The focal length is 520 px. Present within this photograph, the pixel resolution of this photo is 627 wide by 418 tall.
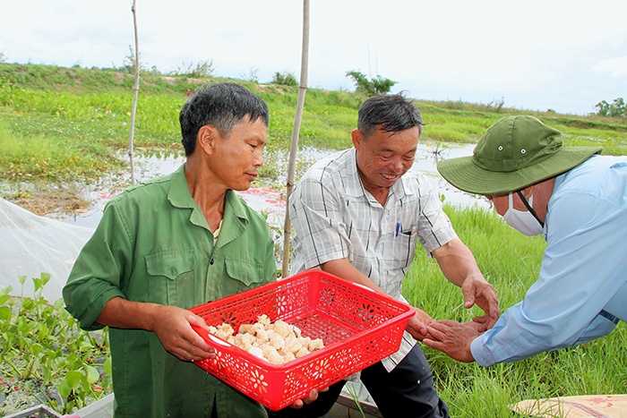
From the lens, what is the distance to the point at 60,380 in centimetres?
261

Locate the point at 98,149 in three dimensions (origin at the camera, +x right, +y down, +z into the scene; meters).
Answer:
(-3.36, -0.92, 8.12)

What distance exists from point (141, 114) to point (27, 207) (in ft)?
20.3

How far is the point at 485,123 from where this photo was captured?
20203mm

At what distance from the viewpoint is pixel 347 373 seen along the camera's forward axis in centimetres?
158

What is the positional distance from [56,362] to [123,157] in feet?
20.0

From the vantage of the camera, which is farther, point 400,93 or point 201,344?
point 400,93

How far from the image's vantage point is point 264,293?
1.86 metres

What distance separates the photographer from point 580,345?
2.94 meters

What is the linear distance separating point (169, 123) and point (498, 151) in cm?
966

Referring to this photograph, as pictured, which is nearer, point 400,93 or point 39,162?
point 400,93

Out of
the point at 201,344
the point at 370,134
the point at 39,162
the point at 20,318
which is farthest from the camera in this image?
the point at 39,162

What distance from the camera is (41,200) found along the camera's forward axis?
18.8 feet

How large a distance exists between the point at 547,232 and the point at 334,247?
776 mm

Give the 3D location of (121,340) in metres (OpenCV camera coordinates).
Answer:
(-0.59, 0.41, 1.60)

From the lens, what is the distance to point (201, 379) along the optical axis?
169 cm

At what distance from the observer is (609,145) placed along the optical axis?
14281 mm

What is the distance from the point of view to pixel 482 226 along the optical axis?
5.31 metres

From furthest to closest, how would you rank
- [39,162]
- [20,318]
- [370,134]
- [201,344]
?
[39,162] → [20,318] → [370,134] → [201,344]

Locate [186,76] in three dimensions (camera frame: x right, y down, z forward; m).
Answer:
(-4.51, -4.71, 18.52)

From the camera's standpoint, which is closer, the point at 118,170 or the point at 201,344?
the point at 201,344

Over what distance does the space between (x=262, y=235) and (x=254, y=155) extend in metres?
0.29

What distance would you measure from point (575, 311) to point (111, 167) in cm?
707
